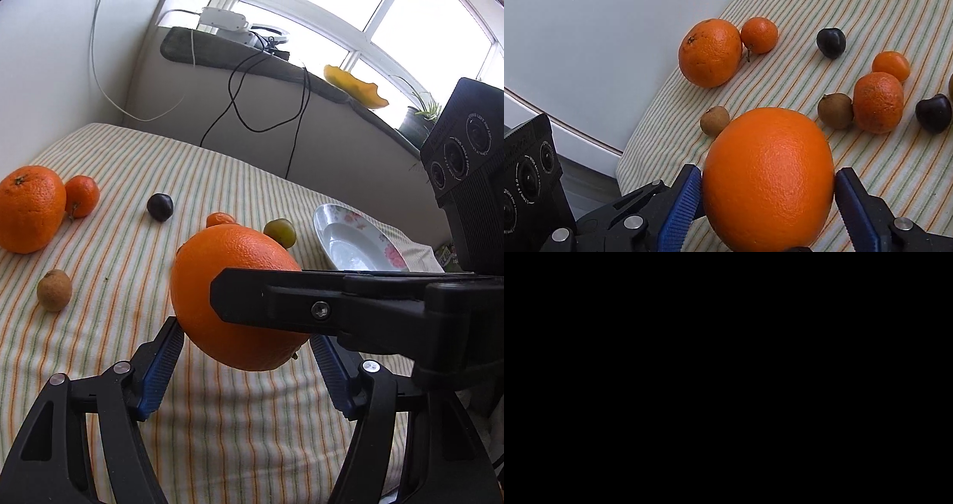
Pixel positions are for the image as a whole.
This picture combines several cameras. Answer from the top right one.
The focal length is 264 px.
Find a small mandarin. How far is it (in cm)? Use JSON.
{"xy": [759, 35], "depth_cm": 24.2}
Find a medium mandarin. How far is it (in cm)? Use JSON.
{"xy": [878, 102], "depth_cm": 14.2}
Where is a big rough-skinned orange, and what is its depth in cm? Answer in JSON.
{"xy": [710, 52], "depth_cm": 23.3}
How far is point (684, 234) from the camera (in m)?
0.088
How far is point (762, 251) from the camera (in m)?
0.096
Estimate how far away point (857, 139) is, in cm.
16.9
